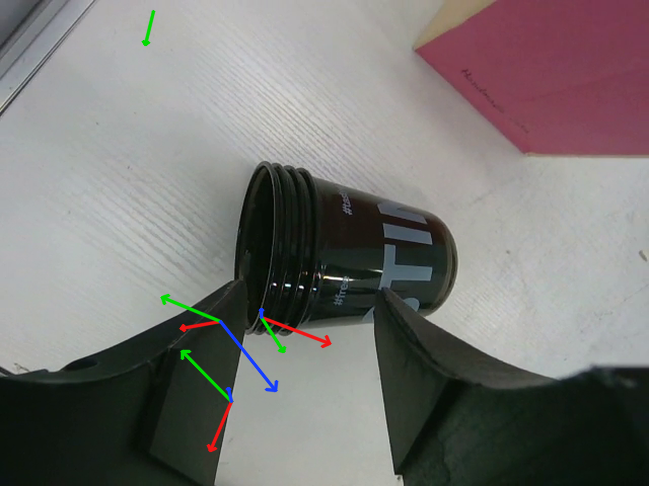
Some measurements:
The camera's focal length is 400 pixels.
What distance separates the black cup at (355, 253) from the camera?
0.181 m.
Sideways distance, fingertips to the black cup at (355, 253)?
0.019 m to the right.
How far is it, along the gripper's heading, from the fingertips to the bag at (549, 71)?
0.099 m.
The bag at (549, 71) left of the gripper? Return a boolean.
False
